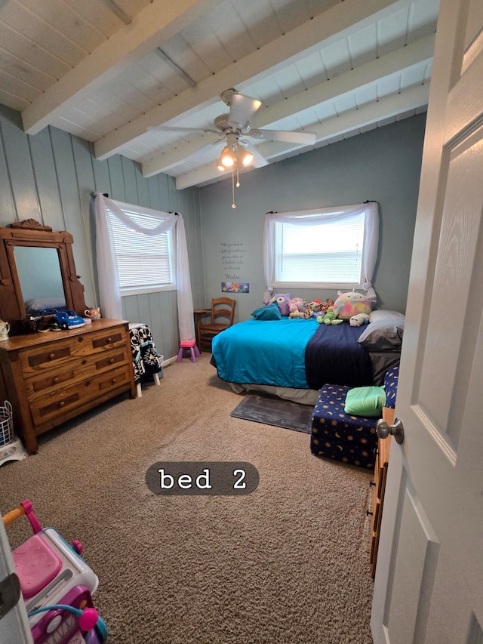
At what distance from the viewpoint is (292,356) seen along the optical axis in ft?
8.20

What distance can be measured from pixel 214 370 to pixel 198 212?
2.58 m

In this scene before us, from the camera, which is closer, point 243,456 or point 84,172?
point 243,456

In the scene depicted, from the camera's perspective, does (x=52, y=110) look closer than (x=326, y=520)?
No

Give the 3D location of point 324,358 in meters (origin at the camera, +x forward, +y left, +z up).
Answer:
(2.36, -0.75, -0.33)

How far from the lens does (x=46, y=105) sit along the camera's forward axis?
1.96 m

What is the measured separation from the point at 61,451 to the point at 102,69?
263 cm

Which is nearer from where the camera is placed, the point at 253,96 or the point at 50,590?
the point at 50,590

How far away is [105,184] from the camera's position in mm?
2852

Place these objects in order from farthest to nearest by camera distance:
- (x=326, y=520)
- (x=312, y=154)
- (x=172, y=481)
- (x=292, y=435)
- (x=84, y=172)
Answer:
(x=312, y=154) → (x=84, y=172) → (x=292, y=435) → (x=172, y=481) → (x=326, y=520)

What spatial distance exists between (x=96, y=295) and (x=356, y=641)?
317cm

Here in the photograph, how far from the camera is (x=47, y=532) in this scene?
3.17 ft

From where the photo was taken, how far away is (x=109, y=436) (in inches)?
85.5

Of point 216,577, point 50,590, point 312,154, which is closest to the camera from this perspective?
point 50,590

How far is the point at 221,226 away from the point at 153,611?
4.14 metres

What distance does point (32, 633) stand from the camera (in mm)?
708

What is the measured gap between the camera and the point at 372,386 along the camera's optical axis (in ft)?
7.13

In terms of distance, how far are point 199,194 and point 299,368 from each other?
3.31 meters

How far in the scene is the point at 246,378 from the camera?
2.75m

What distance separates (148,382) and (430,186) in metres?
3.22

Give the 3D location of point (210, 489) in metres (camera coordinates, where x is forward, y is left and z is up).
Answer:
(1.65, 0.20, -1.05)

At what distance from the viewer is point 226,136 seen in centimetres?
203

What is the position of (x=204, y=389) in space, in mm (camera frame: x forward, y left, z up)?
(3004, 420, -771)
